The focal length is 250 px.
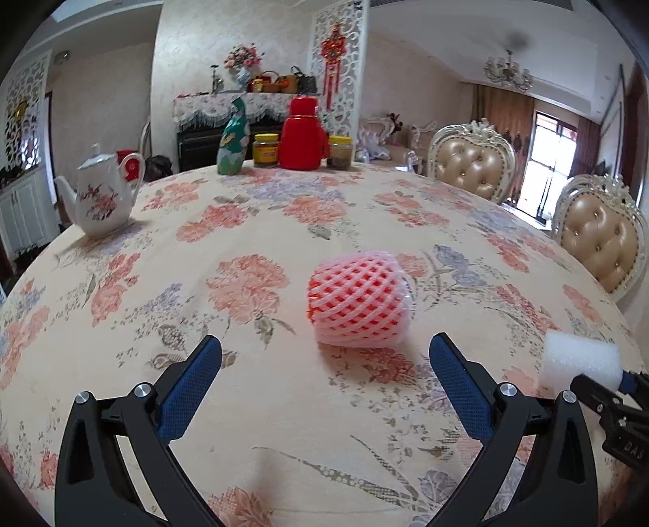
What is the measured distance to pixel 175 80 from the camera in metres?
1.575

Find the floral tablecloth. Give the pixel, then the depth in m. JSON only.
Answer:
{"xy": [243, 227], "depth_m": 0.377}

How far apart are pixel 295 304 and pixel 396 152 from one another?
3461mm

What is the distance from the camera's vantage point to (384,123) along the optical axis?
10.328 ft

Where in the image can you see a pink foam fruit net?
(359,299)

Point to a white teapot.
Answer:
[101, 195]

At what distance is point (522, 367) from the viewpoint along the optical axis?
177mm

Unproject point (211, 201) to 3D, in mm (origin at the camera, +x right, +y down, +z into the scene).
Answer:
(-239, -136, 466)

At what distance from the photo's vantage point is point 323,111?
2.360 m

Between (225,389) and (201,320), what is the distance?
79 mm

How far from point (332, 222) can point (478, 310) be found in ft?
0.872

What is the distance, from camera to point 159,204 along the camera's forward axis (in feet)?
1.477

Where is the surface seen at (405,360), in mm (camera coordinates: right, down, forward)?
(66, 78, 193)

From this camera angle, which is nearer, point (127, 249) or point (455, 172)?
point (127, 249)

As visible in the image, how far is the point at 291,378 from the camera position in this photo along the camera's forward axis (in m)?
0.172

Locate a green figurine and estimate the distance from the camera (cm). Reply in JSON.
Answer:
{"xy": [233, 141], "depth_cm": 61.4}

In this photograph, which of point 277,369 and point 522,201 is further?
point 522,201

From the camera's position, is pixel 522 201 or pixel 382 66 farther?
pixel 522 201

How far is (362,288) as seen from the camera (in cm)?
17.2

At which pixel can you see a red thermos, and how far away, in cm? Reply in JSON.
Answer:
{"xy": [301, 133], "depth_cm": 68.0}

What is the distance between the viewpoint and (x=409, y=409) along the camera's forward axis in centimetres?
15.4

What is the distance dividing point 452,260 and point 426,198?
328 mm

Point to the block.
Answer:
[579,361]
